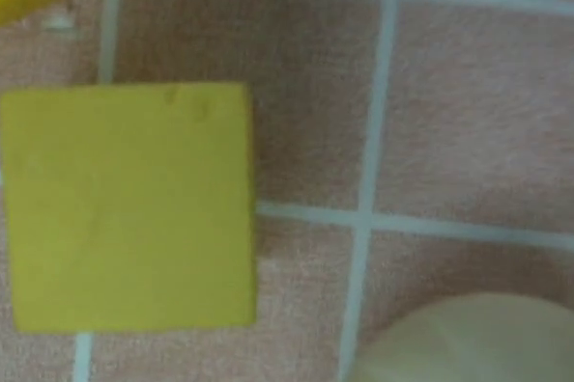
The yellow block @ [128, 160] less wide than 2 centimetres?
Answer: nope
